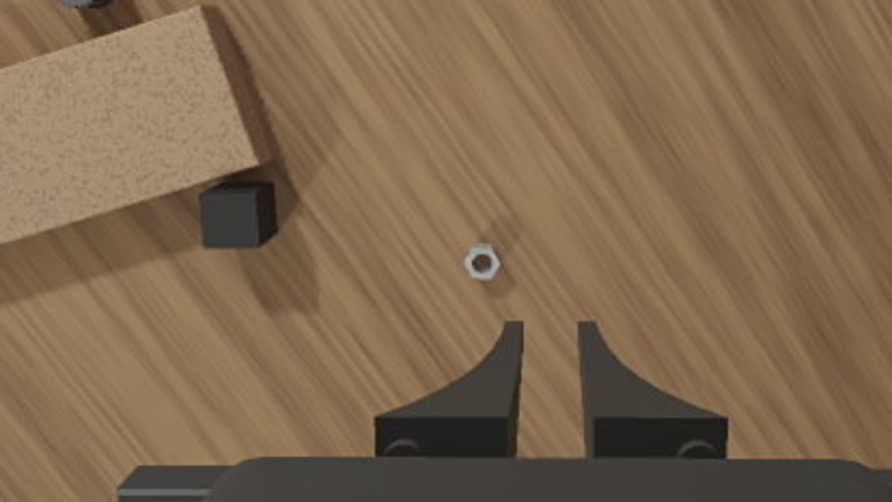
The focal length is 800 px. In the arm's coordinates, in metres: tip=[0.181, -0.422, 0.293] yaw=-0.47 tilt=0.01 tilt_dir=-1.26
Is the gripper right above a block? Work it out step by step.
Block: at (238, 214)
Where the gripper would land: (545, 137)
Offset right in the picture ~ -0.148 m
Offset up in the picture ~ -0.033 m
Picture right, in the arm's axes = (cos(yaw), sin(yaw)) = (cos(-0.47), sin(-0.47)) = (0.892, -0.453)
Picture up, in the arm's axes = (-sin(yaw), cos(yaw)) = (0.453, 0.892)
Move = offset right * picture right + offset up * picture up = -0.148 * (0.892, -0.453) + (-0.033) * (0.453, 0.892) = (-0.147, 0.038) m
Goal = tip + move = (0.181, -0.422) + (-0.147, 0.038) = (0.034, -0.384) m
Length of the move = sqrt((-0.147)**2 + 0.038**2) = 0.152 m
Lined up (within 0.02 m)? 0.152 >= 0.02, so no
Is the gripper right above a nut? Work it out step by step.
Nut: at (483, 251)
Where the gripper would land: (545, 137)
Offset right in the picture ~ -0.031 m
Offset up in the picture ~ -0.057 m
Picture right, in the arm's axes = (cos(yaw), sin(yaw)) = (cos(-0.47), sin(-0.47)) = (0.892, -0.453)
Picture up, in the arm's axes = (-sin(yaw), cos(yaw)) = (0.453, 0.892)
Move = offset right * picture right + offset up * picture up = -0.031 * (0.892, -0.453) + (-0.057) * (0.453, 0.892) = (-0.053, -0.037) m
Goal = tip + move = (0.181, -0.422) + (-0.053, -0.037) = (0.128, -0.459) m
Length of the move = sqrt((-0.053)**2 + (-0.037)**2) = 0.065 m
Lined up (within 0.02 m)? 0.065 >= 0.02, so no
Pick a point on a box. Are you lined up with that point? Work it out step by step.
Box: at (65, 136)
Where the gripper would land: (545, 137)
Offset right in the picture ~ -0.231 m
Offset up in the picture ~ 0.005 m
Picture right, in the arm's axes = (cos(yaw), sin(yaw)) = (cos(-0.47), sin(-0.47)) = (0.892, -0.453)
Picture up, in the arm's axes = (-sin(yaw), cos(yaw)) = (0.453, 0.892)
Move = offset right * picture right + offset up * picture up = -0.231 * (0.892, -0.453) + 0.005 * (0.453, 0.892) = (-0.204, 0.109) m
Goal = tip + move = (0.181, -0.422) + (-0.204, 0.109) = (-0.023, -0.313) m
Length of the move = sqrt((-0.204)**2 + 0.109**2) = 0.231 m
Lined up (within 0.02 m)? 0.231 >= 0.02, so no
